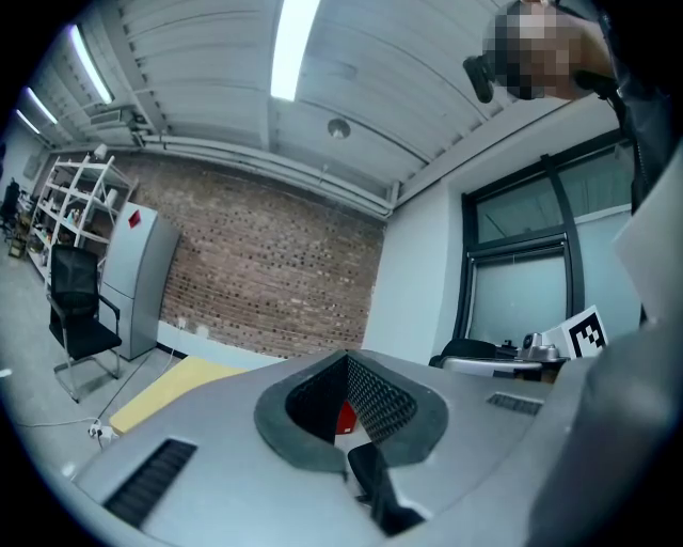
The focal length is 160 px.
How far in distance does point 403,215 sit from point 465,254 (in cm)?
100.0

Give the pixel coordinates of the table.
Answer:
(172, 391)

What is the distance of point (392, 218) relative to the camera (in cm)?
230.0

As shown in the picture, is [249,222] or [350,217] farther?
[350,217]

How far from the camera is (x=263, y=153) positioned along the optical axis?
1440 millimetres

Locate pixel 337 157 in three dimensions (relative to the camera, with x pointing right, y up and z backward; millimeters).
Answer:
(-68, 1416, -1773)

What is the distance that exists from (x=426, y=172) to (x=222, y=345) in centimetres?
306.1

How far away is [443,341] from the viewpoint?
1.125 metres

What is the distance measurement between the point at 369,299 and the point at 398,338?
30.45 inches

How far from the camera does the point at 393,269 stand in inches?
76.09

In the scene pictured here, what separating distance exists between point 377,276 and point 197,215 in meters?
2.493

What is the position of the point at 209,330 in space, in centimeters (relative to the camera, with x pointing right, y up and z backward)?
(-153.6, -69.1, -148.1)

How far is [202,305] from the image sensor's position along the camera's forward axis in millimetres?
1480

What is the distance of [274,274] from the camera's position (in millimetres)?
1805

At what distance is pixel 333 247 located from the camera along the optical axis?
2.079m

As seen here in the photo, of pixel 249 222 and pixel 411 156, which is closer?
pixel 411 156

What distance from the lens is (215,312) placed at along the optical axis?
1.528m
